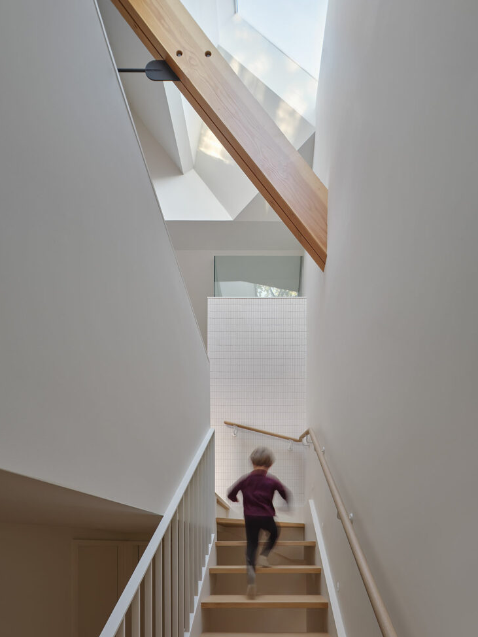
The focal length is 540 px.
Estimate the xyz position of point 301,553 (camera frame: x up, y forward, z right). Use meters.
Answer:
(-2.16, 5.04, 0.57)

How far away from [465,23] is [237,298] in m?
5.66

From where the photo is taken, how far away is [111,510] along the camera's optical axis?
7.30ft

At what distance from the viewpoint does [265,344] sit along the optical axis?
688 centimetres

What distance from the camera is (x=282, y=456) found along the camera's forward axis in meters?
6.62

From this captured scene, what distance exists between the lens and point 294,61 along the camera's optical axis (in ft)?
17.5

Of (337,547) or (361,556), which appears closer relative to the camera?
(361,556)

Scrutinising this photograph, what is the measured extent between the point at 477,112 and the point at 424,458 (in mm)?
987

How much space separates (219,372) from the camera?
6.89 meters

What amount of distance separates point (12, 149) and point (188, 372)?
2.35m

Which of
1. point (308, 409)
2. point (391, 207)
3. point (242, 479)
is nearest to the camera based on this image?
point (391, 207)

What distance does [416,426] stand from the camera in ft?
5.68

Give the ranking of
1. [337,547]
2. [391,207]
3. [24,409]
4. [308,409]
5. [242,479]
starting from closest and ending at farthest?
[24,409], [391,207], [337,547], [242,479], [308,409]

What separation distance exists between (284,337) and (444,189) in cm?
541

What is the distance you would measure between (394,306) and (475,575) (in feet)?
3.27

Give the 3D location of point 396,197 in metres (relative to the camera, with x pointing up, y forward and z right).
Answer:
(0.45, 1.99, 0.58)

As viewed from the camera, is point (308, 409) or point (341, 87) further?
point (308, 409)

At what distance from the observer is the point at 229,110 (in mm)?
3676

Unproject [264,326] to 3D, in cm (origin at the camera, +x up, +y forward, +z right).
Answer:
(-11, 690, 32)

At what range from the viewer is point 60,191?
4.66ft

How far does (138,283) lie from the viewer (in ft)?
7.08

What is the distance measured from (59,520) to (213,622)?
2.13m
